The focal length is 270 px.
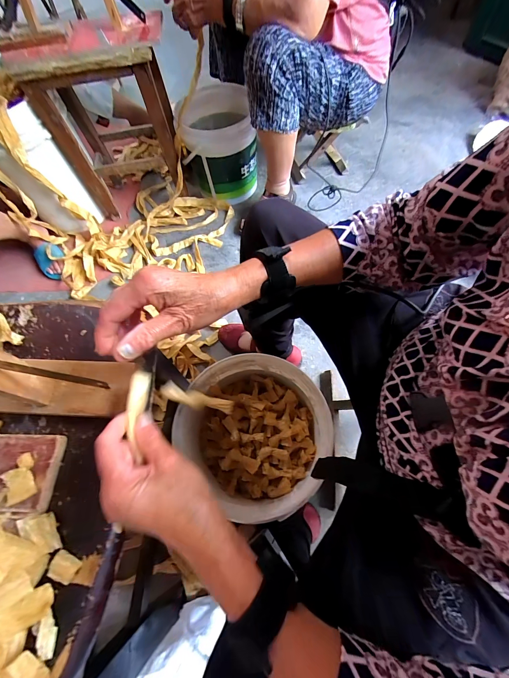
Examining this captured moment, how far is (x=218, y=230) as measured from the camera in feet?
3.129

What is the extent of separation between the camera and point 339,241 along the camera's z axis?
0.899 feet

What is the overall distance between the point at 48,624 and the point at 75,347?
0.259 metres

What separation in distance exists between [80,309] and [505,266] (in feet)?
1.469

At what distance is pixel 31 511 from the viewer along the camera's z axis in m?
0.255

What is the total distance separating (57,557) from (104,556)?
4.2 centimetres

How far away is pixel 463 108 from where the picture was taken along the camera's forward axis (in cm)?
117.8

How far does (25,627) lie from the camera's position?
0.225 metres

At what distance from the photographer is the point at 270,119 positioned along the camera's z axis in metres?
0.648

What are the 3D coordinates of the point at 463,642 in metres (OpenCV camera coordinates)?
(0.169, 0.245, 0.219)

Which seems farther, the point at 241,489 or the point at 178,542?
the point at 241,489

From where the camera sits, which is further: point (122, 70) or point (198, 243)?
point (198, 243)

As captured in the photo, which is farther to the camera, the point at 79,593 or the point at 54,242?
the point at 54,242

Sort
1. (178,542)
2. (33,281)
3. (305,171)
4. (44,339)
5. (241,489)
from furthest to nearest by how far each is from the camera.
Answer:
(305,171) > (33,281) > (241,489) > (44,339) > (178,542)

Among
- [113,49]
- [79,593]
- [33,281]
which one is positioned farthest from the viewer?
[33,281]

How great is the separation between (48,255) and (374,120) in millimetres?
1335

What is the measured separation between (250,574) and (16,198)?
1.094 meters

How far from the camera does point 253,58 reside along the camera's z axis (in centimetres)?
56.6

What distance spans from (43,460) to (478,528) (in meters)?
0.384

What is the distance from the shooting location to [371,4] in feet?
2.134

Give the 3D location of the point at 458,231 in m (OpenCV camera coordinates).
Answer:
(0.176, -0.093, 0.233)

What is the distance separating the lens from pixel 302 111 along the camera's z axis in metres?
0.688

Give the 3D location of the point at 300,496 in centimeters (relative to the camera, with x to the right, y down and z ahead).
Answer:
(7.0, 24.2, 41.5)
